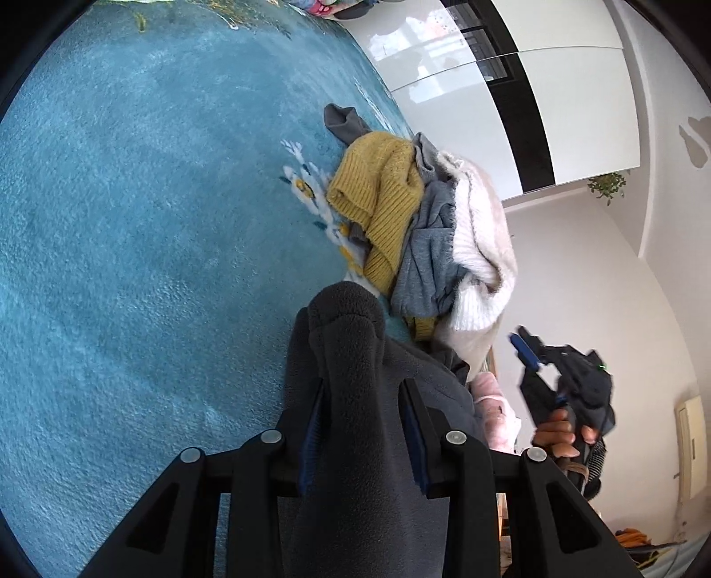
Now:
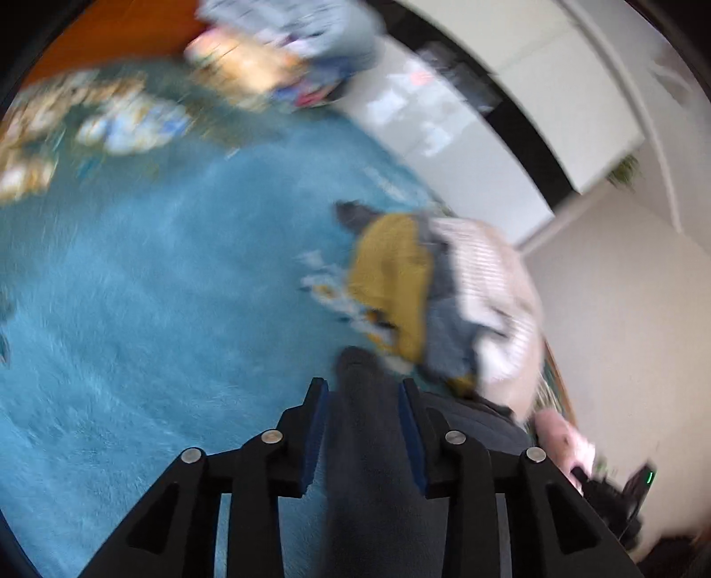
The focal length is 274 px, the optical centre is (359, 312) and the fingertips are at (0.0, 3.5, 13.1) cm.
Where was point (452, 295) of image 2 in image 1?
[444, 230]
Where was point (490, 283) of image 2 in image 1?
[482, 230]
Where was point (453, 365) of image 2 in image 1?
[422, 302]
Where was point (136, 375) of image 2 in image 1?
[47, 257]
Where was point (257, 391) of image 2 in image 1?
[208, 293]
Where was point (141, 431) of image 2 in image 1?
[44, 348]
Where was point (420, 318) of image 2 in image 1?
[399, 244]
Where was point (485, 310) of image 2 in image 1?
[475, 255]
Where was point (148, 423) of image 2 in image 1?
[53, 334]
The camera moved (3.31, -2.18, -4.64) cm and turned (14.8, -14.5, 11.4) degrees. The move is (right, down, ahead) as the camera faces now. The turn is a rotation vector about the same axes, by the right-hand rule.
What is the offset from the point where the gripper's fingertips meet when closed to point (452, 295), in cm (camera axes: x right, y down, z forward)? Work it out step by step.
In image 1: (444, 230)
Lens distortion: small
Corrected for the turn = (444, 230) rotated by (-14.8, 14.5, -11.4) degrees = (508, 275)
Shift in x = 508 - 452 = 56 px
Pixels from centre = 508 - 359 = 149 px
Depth = (focal length * move right - pixels from centre * move ahead) / shift = (274 * 3.31 - 149 * (-4.64)) / 56 = (906.94 - (-691.36)) / 56 = 1598.3 / 56 = 28.5 cm
Right of the camera ≈ 10.1 cm
Down from the camera ≈ -1.8 cm
From the fingertips = (right, down, depth) - fingertips = (10.1, -1.8, 28.5) - (0.0, 3.5, 13.1) = (10.1, -5.3, 15.4) cm
Would the fingertips close on that exact spot? no
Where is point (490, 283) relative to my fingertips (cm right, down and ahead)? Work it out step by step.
In image 1: (482, 230)
Lens distortion: noticeable, but triangulation still works here
Corrected for the turn = (482, 230) rotated by (-14.8, 14.5, -11.4) degrees = (552, 265)
Shift in x = 552 - 490 = 62 px
Pixels from centre = 552 - 359 = 193 px
Depth = (focal length * move right - pixels from centre * move ahead) / shift = (274 * 3.31 - 193 * (-4.64)) / 62 = (906.94 - (-895.52)) / 62 = 1802.46 / 62 = 29.1 cm
Right of the camera ≈ 15.3 cm
Down from the camera ≈ -3.3 cm
From the fingertips = (right, down, depth) - fingertips = (15.3, -3.3, 29.1) - (0.0, 3.5, 13.1) = (15.3, -6.8, 16.0) cm
Would the fingertips close on that exact spot? no
